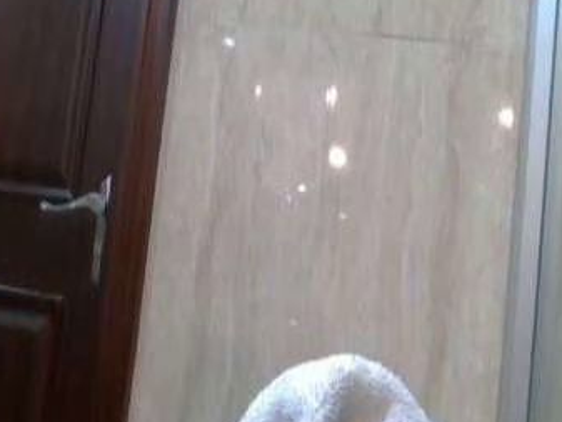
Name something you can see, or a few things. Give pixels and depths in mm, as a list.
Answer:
- towel [342,402]: 224 mm

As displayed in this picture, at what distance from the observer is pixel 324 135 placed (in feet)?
2.537

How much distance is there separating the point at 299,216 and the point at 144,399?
29.7 centimetres

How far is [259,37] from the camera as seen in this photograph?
81.2cm

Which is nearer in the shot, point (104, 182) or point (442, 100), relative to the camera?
point (442, 100)

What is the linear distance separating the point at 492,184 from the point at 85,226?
64.6cm

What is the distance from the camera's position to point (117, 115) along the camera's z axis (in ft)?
3.101

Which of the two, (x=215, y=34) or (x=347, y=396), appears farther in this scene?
(x=215, y=34)

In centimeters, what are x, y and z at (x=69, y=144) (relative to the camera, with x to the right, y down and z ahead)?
(-36.6, -8.6, 95.0)

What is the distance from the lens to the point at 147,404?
75.8cm

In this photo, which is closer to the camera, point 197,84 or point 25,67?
point 197,84

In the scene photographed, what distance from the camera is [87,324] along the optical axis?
0.893m

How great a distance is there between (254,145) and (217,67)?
108mm

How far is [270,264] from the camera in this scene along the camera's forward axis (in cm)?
75.8

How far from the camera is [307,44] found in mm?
798

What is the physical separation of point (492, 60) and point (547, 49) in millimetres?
69

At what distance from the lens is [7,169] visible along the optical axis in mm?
961

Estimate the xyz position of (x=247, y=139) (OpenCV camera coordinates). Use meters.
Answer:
(-0.046, -0.077, 0.792)
